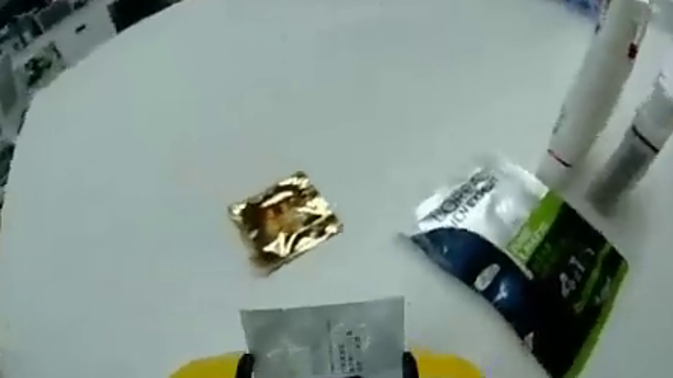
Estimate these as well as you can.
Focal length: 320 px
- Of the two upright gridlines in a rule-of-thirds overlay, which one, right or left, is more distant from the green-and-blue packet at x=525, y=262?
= left
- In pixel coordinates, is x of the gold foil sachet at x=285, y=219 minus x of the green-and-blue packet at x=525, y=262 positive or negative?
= negative
